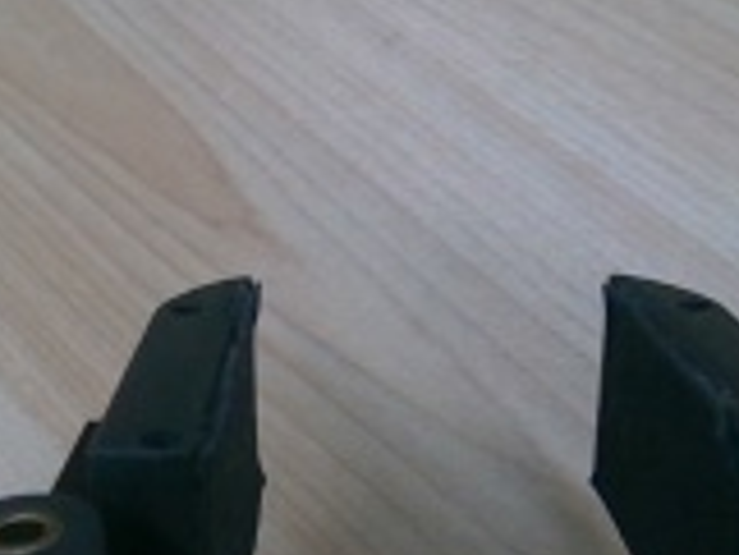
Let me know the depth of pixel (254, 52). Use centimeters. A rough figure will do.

15 cm

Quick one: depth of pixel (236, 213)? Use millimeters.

140 mm

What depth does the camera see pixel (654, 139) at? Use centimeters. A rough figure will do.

14 cm

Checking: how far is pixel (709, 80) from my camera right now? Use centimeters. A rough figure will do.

15 cm

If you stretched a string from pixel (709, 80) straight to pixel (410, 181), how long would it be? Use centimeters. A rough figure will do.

5 cm

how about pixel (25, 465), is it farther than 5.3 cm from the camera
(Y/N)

Y

